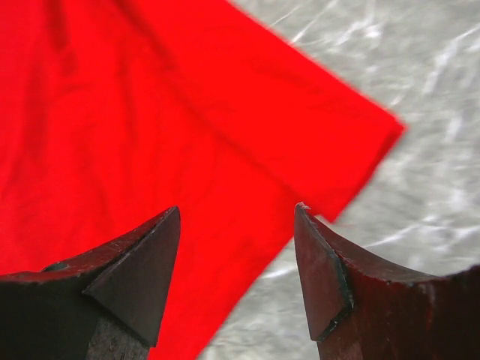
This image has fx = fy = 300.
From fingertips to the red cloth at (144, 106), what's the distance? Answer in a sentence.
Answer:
Distance is 0.150 m.
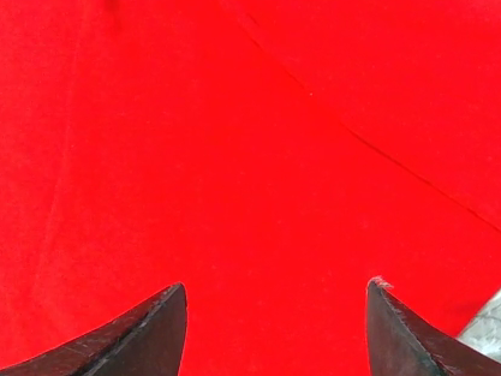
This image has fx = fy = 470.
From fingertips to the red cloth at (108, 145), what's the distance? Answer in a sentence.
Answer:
Distance is 0.185 m.
